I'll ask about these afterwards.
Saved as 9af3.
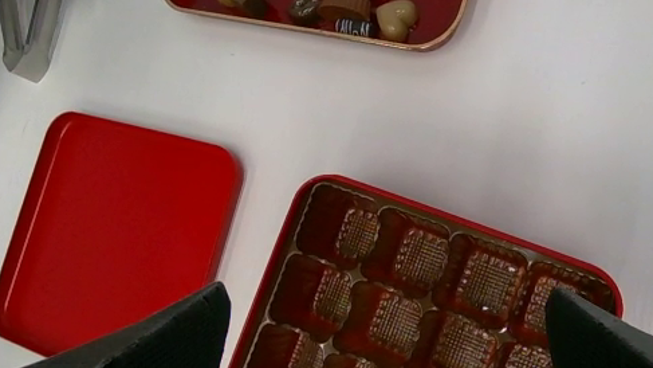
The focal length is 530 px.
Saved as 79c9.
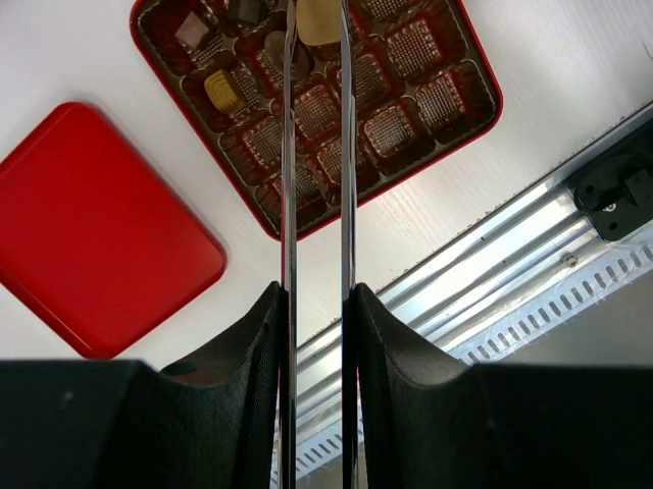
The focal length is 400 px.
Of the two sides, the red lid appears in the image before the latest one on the left.
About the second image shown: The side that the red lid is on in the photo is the left.
